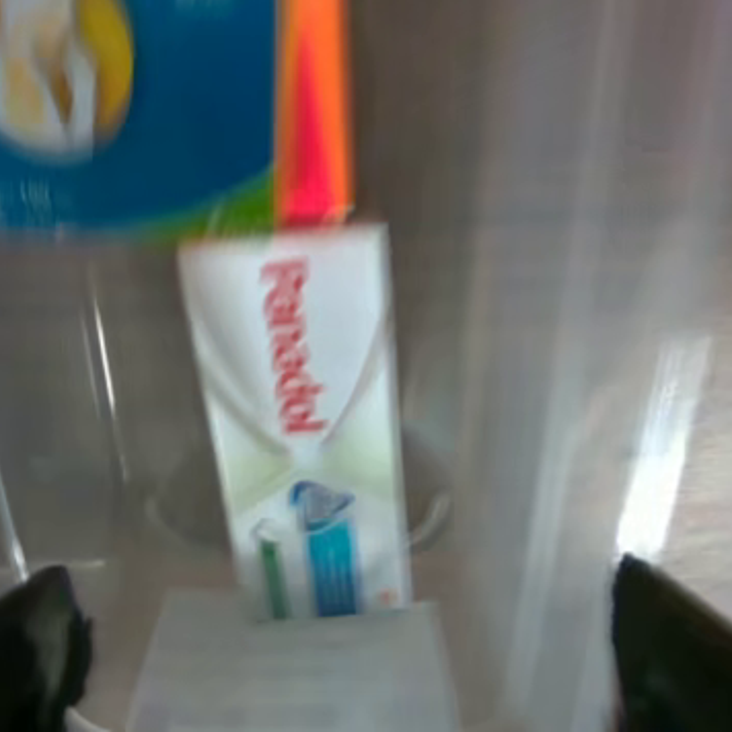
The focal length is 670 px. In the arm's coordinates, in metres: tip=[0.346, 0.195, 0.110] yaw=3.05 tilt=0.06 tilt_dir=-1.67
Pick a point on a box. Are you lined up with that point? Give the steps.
Box: pixel (288, 307)
Going straight down, the gripper lands at: (318, 370)
Gap right in the picture ~ -0.008 m
Gap up in the picture ~ 0.016 m
Picture right, in the arm's axes = (cos(yaw), sin(yaw)) = (cos(3.05), sin(3.05)) = (-0.996, 0.091)
Picture up, in the arm's axes = (-sin(yaw), cos(yaw)) = (-0.091, -0.996)
Move = gap right * picture right + gap up * picture up = -0.008 * (-0.996, 0.091) + 0.016 * (-0.091, -0.996) = (0.007, -0.017) m
Goal = tip + move = (0.346, 0.195) + (0.007, -0.017) = (0.353, 0.178) m
Distance to move = sqrt(0.007**2 + (-0.017)**2) = 0.018 m
Lined up (within 0.02 m)? 0.018 < 0.02, so yes
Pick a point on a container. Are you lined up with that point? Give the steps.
Container: pixel (554, 105)
Going straight down, the gripper lands at: (318, 370)
Gap right in the picture ~ 0.062 m
Gap up in the picture ~ 0.066 m
Picture right, in the arm's axes = (cos(yaw), sin(yaw)) = (cos(3.05), sin(3.05)) = (-0.996, 0.091)
Picture up, in the arm's axes = (-sin(yaw), cos(yaw)) = (-0.091, -0.996)
Move = gap right * picture right + gap up * picture up = 0.062 * (-0.996, 0.091) + 0.066 * (-0.091, -0.996) = (-0.068, -0.060) m
Goal = tip + move = (0.346, 0.195) + (-0.068, -0.060) = (0.278, 0.135) m
Distance to move = sqrt((-0.068)**2 + (-0.060)**2) = 0.091 m
Lined up (within 0.02 m)? 0.091 >= 0.02, so no
